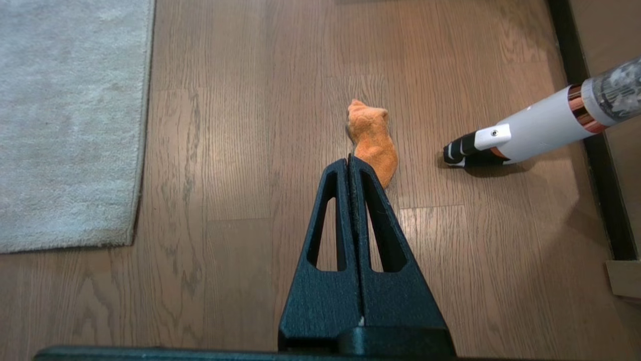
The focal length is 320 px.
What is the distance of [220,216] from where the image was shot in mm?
641

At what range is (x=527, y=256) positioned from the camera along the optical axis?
1.964 ft

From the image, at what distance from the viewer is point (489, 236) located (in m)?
0.610

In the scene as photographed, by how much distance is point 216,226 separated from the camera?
2.090 feet

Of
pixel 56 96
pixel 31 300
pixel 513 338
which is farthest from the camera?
pixel 56 96

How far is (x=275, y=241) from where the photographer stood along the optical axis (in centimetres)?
62.4

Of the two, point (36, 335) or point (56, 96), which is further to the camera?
point (56, 96)

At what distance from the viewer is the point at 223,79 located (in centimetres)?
71.5

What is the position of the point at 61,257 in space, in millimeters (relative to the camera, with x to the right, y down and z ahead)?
(-513, 161, 637)

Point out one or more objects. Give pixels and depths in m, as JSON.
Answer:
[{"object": "floor", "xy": [241, 150], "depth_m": 0.673}, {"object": "rug", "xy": [65, 116], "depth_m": 0.704}, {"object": "cloth", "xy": [371, 137], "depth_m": 0.616}]

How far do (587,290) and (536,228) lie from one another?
137 millimetres

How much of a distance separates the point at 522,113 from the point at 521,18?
375 millimetres

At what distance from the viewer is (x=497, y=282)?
59.0cm

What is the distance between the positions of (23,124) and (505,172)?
1027 mm

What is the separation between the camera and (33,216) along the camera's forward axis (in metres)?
0.651

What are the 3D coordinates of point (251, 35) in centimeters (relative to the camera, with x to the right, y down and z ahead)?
(-15.4, -32.5, 73.9)

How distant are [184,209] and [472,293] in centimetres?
57.8

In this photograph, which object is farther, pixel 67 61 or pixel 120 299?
pixel 67 61
